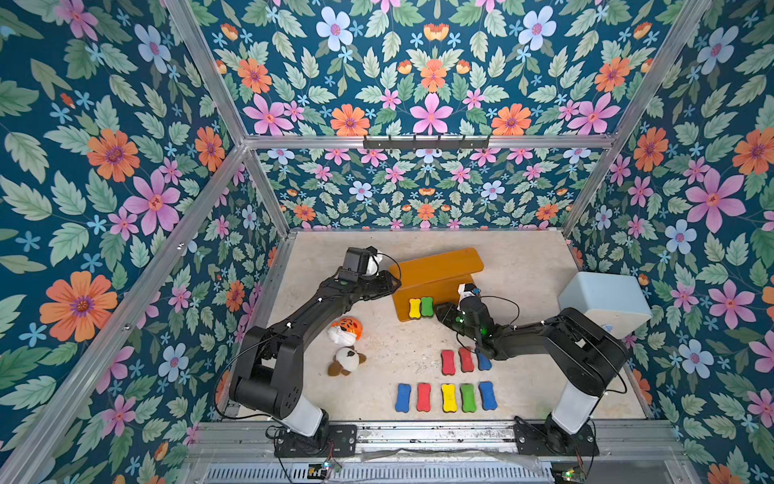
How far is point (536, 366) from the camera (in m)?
0.875
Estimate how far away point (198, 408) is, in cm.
78.8
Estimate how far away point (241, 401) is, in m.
0.458
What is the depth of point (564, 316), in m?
0.543
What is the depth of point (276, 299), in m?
1.030
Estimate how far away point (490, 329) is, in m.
0.760
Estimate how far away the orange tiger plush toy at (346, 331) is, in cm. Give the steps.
Real size ~ 9.0 cm
Edges: (335, 342), (357, 320)
Apparent size = sqrt((357 - 335)**2 + (342 - 320)**2) = 31 px
Focal length ~ 300 px
Depth = focal length * real size / apparent size = 300 * 9.0 / 31 = 87.1 cm
